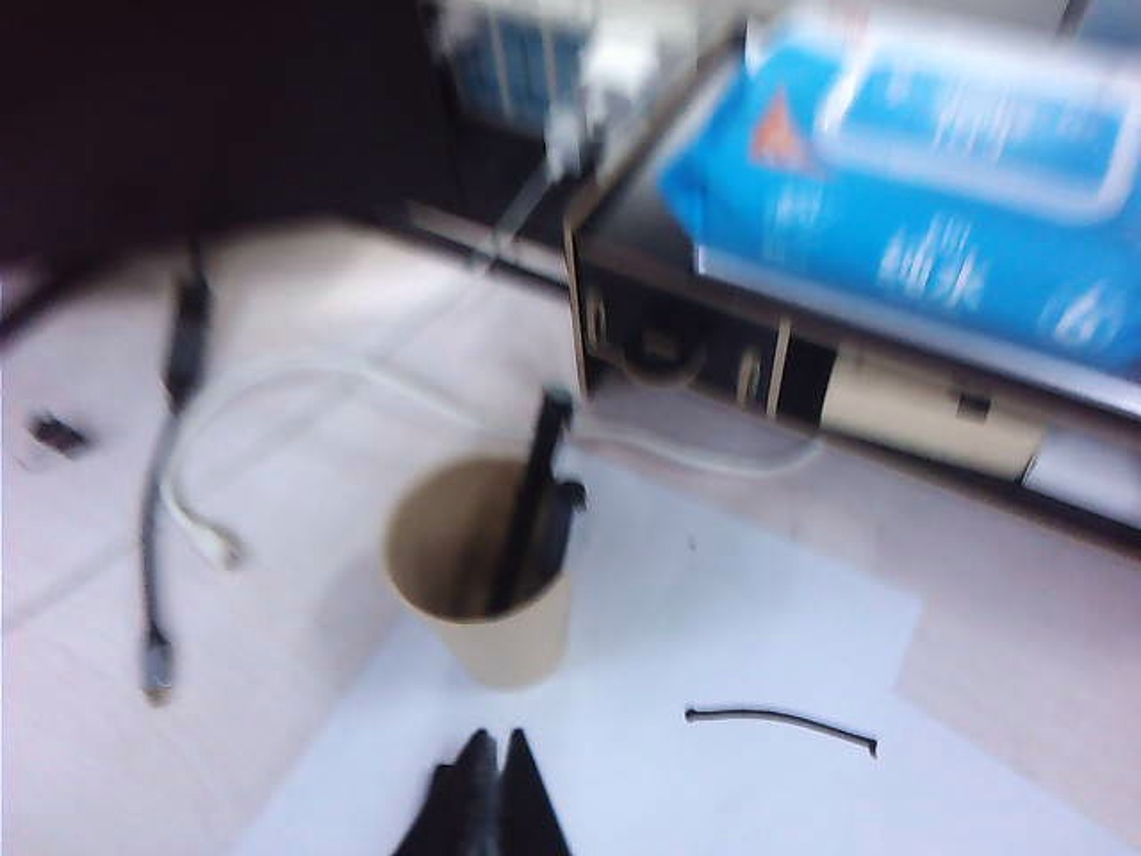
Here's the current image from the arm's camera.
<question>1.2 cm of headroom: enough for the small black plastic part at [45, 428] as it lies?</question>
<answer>No.</answer>
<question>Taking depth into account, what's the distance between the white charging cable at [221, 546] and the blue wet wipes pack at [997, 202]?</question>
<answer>37.9 cm.</answer>
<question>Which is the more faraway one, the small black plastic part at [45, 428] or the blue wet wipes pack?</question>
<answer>The small black plastic part.</answer>
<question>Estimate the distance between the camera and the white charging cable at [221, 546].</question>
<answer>41.1 cm.</answer>
